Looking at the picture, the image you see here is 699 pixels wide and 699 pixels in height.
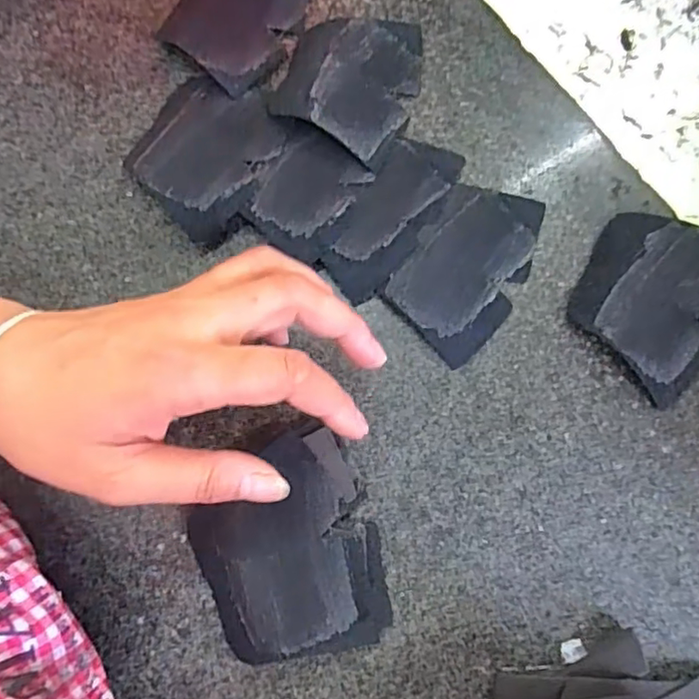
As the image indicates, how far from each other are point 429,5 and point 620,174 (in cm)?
15.3

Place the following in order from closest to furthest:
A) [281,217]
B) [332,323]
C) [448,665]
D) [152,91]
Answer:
1. [332,323]
2. [448,665]
3. [281,217]
4. [152,91]

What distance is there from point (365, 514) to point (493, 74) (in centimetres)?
26.0

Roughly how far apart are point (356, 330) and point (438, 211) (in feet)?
0.357

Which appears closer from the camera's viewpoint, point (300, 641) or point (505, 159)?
point (300, 641)

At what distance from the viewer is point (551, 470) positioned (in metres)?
0.284

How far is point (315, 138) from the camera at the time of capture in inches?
12.54

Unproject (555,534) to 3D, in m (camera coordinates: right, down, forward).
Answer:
(0.101, 0.091, 0.276)

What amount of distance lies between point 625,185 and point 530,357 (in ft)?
0.372

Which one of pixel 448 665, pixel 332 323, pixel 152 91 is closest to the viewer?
pixel 332 323

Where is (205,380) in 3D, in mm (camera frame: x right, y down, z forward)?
(-50, 11, 206)

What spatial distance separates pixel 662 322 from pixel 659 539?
0.108 meters

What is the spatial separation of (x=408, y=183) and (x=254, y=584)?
0.217 metres

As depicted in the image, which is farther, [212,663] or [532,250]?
[532,250]

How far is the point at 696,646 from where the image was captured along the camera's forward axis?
0.262 meters

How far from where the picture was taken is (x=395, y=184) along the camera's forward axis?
31.5 cm

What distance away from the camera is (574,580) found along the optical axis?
0.889ft

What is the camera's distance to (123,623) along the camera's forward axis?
27.4 centimetres

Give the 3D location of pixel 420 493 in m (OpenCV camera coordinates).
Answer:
(0.036, 0.072, 0.284)

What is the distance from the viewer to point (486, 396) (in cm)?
29.5

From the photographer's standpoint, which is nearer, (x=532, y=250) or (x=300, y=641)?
(x=300, y=641)

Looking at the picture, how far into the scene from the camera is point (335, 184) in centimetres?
31.4

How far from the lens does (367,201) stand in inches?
12.27
